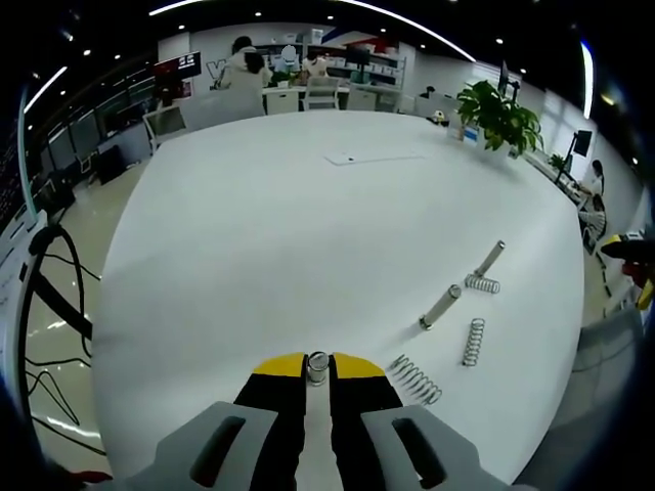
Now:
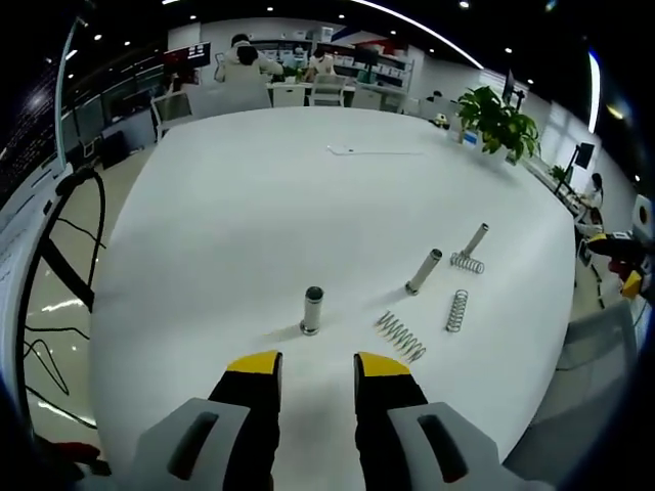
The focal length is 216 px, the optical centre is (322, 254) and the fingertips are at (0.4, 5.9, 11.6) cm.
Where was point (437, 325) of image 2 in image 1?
[453, 361]
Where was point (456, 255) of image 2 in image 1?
[471, 276]
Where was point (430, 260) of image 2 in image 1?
[447, 297]
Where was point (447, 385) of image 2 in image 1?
[463, 420]
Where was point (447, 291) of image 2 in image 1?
[462, 319]
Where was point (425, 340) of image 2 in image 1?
[440, 381]
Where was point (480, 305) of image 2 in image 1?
[495, 330]
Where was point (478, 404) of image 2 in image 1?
[491, 435]
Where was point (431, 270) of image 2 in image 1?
[448, 307]
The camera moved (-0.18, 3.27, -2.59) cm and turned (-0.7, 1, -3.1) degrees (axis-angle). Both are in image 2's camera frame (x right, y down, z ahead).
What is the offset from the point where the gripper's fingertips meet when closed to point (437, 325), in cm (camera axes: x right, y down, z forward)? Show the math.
Same point in image 1: (453, 361)
Lens distortion: too large to triangulate
Depth: about 18.6 cm
Right of the camera: about 11.5 cm
Down from the camera: about 7.1 cm
Offset = (right, down, depth) - fingertips = (11.5, 7.1, 18.6) - (0.4, 5.9, 11.6) = (11.1, 1.2, 7.0) cm
Between the fingers? no
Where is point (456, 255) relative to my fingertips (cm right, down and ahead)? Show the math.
Same point in image 1: (471, 276)
Lens distortion: too large to triangulate
Depth: about 24.7 cm
Right of the camera: about 17.8 cm
Down from the camera: about 0.1 cm
Offset = (right, down, depth) - fingertips = (17.8, 0.1, 24.7) - (0.4, 5.9, 11.6) = (17.4, -5.8, 13.1) cm
Between the fingers? no
